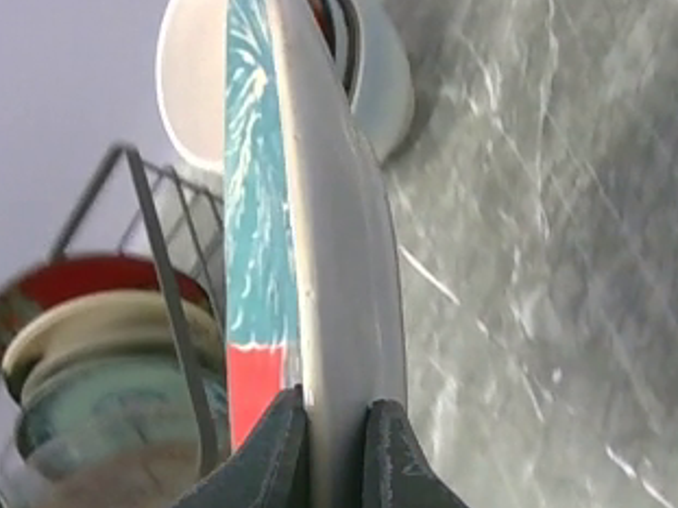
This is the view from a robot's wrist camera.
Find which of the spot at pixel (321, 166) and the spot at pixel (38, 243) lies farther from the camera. spot at pixel (38, 243)
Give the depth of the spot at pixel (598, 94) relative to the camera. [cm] 40.1
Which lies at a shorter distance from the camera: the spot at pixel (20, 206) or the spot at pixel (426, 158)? spot at pixel (426, 158)
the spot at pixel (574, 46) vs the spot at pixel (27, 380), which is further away spot at pixel (27, 380)
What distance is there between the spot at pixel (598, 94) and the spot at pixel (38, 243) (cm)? 51.4
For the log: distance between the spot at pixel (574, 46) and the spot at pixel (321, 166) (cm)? 31.3
